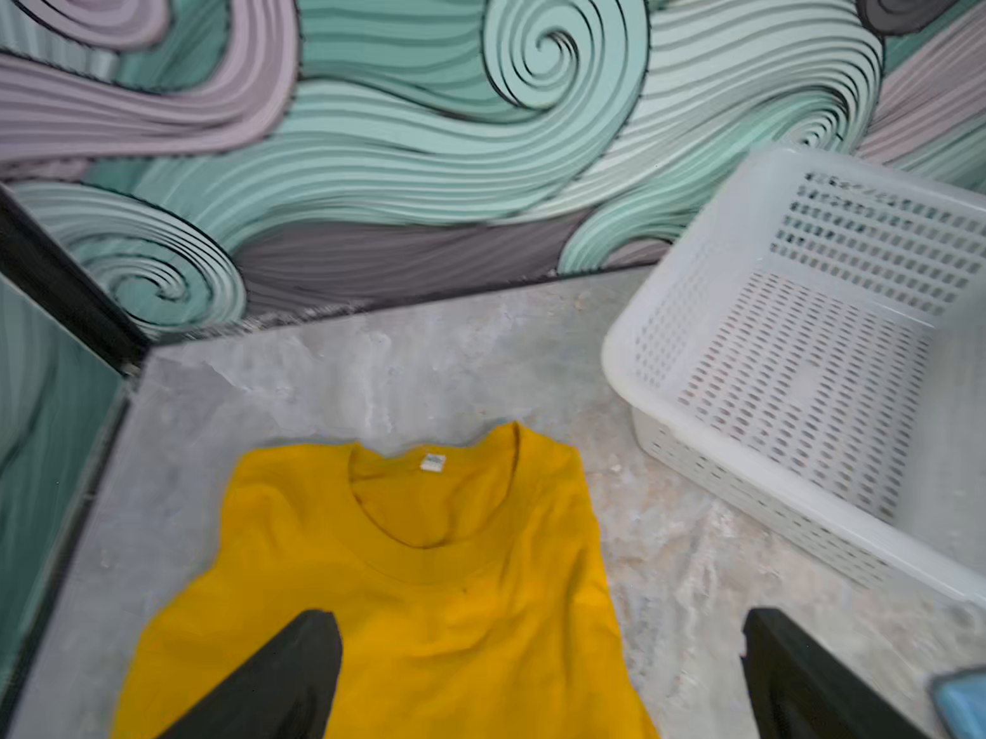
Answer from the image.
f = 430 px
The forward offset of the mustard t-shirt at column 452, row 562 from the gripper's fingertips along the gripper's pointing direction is 13 cm.
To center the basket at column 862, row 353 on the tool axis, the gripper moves 29 cm to the right and 6 cm down.
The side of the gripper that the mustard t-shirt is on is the left.
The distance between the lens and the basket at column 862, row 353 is 39 cm.
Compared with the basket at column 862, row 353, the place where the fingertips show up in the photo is lower.
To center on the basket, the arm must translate right.
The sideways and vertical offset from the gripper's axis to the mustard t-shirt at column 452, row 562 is 6 cm to the left and 13 cm down.
